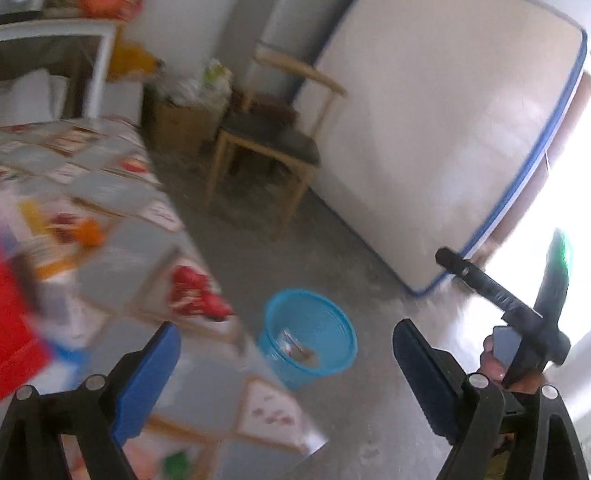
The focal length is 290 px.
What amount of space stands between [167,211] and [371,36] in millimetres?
1716

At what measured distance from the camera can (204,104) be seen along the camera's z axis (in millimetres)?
1475

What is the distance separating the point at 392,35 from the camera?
130.2cm

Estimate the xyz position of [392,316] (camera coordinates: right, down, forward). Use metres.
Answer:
(0.437, 0.341, 1.193)

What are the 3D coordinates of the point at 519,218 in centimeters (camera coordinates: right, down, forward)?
(185.4, -19.2, 181.8)

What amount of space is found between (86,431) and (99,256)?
0.951ft

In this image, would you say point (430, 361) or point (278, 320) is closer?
point (430, 361)

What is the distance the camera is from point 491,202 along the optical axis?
1094 mm

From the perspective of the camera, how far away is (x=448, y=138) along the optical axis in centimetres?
119.5

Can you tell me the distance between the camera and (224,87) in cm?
160.1

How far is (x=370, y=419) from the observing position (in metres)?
0.75

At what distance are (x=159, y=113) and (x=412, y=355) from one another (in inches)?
66.47

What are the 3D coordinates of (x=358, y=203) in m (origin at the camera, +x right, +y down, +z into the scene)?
(0.359, -0.206, 1.582)

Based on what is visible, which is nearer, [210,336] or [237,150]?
[210,336]

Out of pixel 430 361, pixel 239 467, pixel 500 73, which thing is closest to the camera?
pixel 430 361

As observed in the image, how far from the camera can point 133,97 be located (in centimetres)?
138.5

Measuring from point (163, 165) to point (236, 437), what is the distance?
1.47 m

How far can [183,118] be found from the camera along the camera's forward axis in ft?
4.64

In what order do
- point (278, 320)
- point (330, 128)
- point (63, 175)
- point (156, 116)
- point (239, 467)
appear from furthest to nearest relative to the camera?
point (330, 128), point (156, 116), point (278, 320), point (63, 175), point (239, 467)

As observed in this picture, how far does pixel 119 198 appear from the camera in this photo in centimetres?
35.7

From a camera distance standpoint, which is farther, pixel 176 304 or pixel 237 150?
pixel 237 150

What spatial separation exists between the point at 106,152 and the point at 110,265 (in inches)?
11.61

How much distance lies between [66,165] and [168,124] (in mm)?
1188
